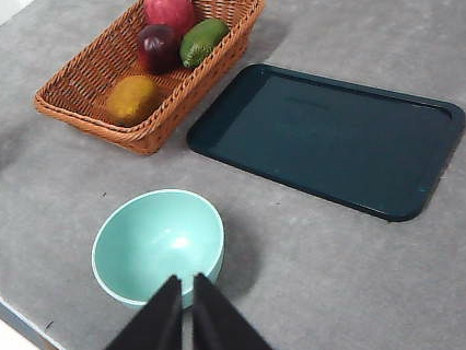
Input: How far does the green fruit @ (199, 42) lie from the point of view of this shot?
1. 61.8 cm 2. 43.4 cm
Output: 1
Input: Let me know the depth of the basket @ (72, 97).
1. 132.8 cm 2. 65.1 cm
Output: 2
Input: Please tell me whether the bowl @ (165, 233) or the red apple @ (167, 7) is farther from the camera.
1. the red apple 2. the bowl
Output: 1
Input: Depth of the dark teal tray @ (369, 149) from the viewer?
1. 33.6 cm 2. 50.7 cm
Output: 2
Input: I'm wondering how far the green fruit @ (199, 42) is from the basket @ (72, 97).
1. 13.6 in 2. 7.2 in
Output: 2
